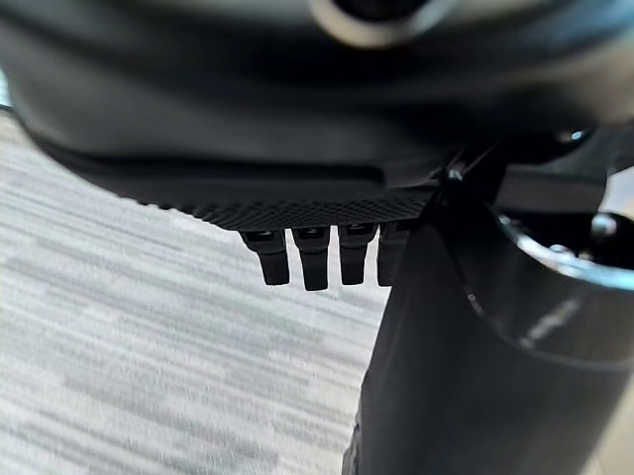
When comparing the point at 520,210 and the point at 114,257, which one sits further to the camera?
the point at 114,257

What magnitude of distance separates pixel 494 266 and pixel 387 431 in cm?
5.2

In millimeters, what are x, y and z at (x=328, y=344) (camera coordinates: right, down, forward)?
(-7, 211, 661)

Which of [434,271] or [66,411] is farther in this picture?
[66,411]

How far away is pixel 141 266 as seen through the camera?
70.0cm

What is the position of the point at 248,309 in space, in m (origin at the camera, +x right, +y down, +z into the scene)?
(-0.188, 0.135, 0.677)

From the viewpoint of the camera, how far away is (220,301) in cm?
67.8

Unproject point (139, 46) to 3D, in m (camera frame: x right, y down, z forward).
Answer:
(-0.028, -0.030, 0.044)

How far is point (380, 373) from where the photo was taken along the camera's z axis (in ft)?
0.263

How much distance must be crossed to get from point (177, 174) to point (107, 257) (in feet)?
2.652

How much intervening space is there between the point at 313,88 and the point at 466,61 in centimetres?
2.4

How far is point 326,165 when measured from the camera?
6.1 cm

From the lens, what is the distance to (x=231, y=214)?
81mm

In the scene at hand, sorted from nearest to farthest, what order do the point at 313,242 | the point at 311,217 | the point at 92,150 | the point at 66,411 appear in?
the point at 92,150
the point at 311,217
the point at 313,242
the point at 66,411

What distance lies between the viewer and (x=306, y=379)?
0.611 meters

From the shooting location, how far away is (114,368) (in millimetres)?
574

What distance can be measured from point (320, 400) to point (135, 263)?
523 millimetres

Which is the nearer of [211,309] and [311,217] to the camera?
[311,217]

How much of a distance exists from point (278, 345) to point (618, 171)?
0.645m

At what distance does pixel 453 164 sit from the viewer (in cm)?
6.2

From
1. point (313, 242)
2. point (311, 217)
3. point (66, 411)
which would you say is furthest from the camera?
point (66, 411)

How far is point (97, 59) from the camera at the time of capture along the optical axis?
45mm

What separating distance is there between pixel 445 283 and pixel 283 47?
0.050m
